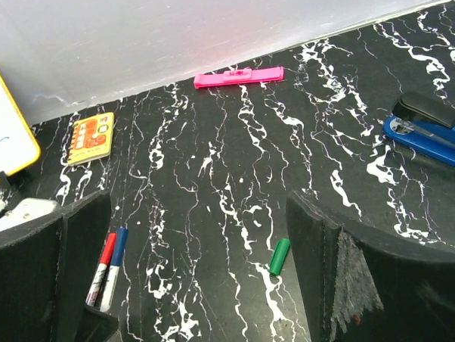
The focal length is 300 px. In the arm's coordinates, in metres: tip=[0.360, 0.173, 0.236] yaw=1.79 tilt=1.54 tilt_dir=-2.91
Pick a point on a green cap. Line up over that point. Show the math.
Green cap: at (283, 247)
Where the gripper would land: (266, 298)
Error right in the picture ≈ 0.026 m
Error up in the picture ≈ 0.049 m
Picture right, in the arm's axes = (cos(yaw), sin(yaw)) = (cos(1.79), sin(1.79)) = (-0.217, 0.976)
Picture up, in the arm's axes = (-sin(yaw), cos(yaw)) = (-0.976, -0.217)
Move = error right × picture right + error up × picture up = 0.026 × (-0.217, 0.976) + 0.049 × (-0.976, -0.217) = (-0.053, 0.015) m
New position = tip + move = (0.360, 0.173) + (-0.053, 0.015) = (0.307, 0.188) m
Distance to move = √((-0.053)² + 0.015²) = 0.055 m
Lined up already (within 0.02 m)? 0.055 ≥ 0.02, so no
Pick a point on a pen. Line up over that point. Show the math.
Pen: at (121, 239)
Where the gripper would land: (266, 298)
Error right in the picture ≈ -0.186 m
Error up in the picture ≈ 0.089 m
Picture right, in the arm's axes = (cos(yaw), sin(yaw)) = (cos(1.79), sin(1.79)) = (-0.217, 0.976)
Picture up, in the arm's axes = (-sin(yaw), cos(yaw)) = (-0.976, -0.217)
Move = error right × picture right + error up × picture up = -0.186 × (-0.217, 0.976) + 0.089 × (-0.976, -0.217) = (-0.047, -0.201) m
New position = tip + move = (0.360, 0.173) + (-0.047, -0.201) = (0.313, -0.028) m
Distance to move = √((-0.047)² + (-0.201)²) = 0.206 m
Lined up already (within 0.02 m)? 0.206 ≥ 0.02, so no
